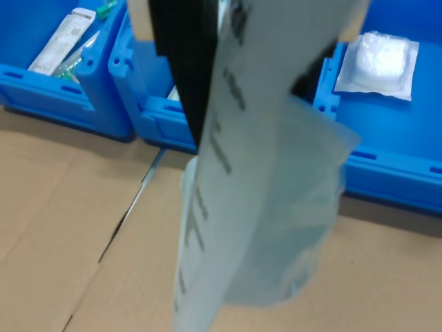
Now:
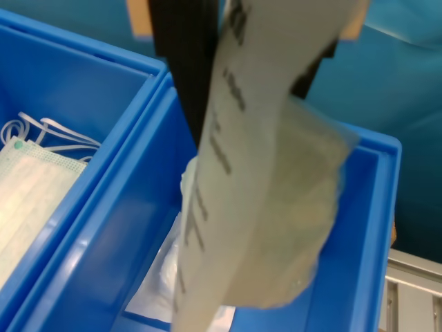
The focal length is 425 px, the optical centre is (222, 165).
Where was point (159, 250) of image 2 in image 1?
[345, 56]
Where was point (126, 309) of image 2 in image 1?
[334, 91]
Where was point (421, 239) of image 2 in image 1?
out of view
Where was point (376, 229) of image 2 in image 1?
out of view
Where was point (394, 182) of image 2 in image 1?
out of view
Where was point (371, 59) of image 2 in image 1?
out of view
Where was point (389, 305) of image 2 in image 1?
out of view
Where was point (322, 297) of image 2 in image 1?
out of view
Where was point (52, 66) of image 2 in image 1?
out of view
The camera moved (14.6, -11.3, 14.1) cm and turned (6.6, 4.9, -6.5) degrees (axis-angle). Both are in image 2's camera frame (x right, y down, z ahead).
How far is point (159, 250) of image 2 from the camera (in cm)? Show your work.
In image 1: (345, 56)
Lens distortion: small
With the camera's turn undone = (345, 56) rotated by (-6.6, -4.9, 6.5) degrees = (313, 120)
Parallax in x = 313 − 159 = 154 px
Pixels from centre = 313 − 222 = 91 px
Depth = (focal length × move right − pixels from centre × move ahead) / parallax = (425 × 14.6 − 91 × 14.1) / 154 = (6205 − 1283.1) / 154 = 4921.9 / 154 = 32.0 cm
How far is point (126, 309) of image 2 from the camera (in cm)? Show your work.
In image 1: (334, 91)
Lens distortion: small
With the camera's turn undone = (334, 91) rotated by (-6.6, -4.9, 6.5) degrees = (300, 152)
Parallax in x = 300 − 126 = 174 px
Pixels from centre = 300 − 222 = 78 px
Depth = (focal length × move right − pixels from centre × move ahead) / parallax = (425 × 14.6 − 78 × 14.1) / 174 = (6205 − 1099.8) / 174 = 5105.2 / 174 = 29.3 cm
